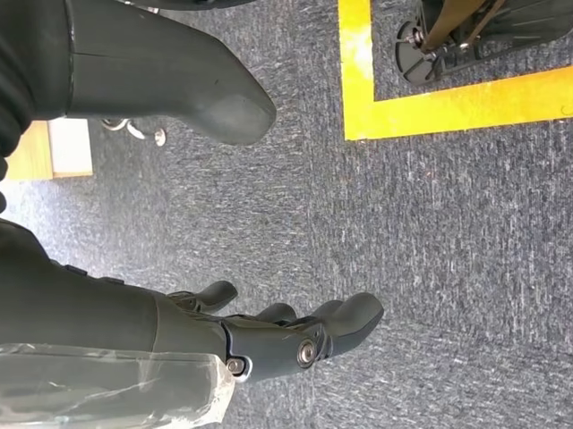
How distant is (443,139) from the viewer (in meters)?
0.527

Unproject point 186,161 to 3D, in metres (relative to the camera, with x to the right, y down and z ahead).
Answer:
(-0.238, -0.126, 0.909)

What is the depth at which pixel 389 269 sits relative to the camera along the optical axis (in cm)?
60.3

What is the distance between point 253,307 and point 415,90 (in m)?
0.523

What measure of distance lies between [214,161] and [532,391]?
2.232 feet

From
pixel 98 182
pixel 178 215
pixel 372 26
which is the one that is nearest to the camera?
pixel 372 26

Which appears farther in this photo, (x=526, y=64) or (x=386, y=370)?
(x=386, y=370)

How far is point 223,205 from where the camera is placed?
0.842 m

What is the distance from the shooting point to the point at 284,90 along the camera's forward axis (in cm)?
69.3

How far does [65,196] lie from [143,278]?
59.6 centimetres

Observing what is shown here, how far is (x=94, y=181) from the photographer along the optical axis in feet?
4.133

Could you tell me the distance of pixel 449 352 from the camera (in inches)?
21.87

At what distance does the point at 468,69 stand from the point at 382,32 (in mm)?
138

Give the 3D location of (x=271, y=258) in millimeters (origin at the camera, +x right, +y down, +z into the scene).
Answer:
(-30, 88, 766)

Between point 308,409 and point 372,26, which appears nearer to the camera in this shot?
point 372,26

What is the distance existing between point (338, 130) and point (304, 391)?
0.500 metres

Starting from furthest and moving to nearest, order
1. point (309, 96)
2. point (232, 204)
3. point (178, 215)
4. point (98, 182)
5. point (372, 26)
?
point (98, 182), point (178, 215), point (232, 204), point (309, 96), point (372, 26)

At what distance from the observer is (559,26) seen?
0.421m

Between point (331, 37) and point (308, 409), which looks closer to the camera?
point (331, 37)

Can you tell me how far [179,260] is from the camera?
0.980 metres

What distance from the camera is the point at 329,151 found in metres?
0.648

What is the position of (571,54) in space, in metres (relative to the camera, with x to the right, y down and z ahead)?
(0.310, -0.174, 0.429)

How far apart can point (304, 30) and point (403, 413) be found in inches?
25.46
